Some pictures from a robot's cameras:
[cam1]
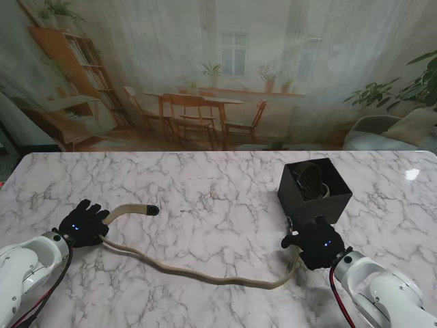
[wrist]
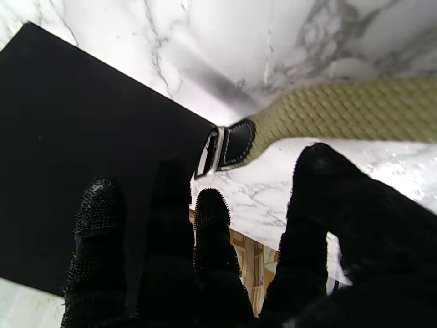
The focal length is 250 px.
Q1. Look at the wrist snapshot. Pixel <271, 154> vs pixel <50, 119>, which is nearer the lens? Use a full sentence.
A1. Of pixel <271, 154> and pixel <50, 119>, nearest the camera position is pixel <50, 119>.

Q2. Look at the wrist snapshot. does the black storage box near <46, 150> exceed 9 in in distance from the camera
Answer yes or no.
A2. no

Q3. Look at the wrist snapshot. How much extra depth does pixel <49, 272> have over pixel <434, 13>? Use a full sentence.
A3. The distance from the camera to pixel <49, 272> minus the distance to pixel <434, 13> comes out to 2.1 in.

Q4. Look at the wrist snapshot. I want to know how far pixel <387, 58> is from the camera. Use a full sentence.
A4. In camera coordinates, pixel <387, 58> has a depth of 4.1 in.

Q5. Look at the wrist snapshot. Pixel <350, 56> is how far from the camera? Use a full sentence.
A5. Relative to the camera, pixel <350, 56> sits at a depth of 4.3 in.

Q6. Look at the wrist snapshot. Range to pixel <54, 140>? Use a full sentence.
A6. Measured from the camera, pixel <54, 140> is 6.0 in away.

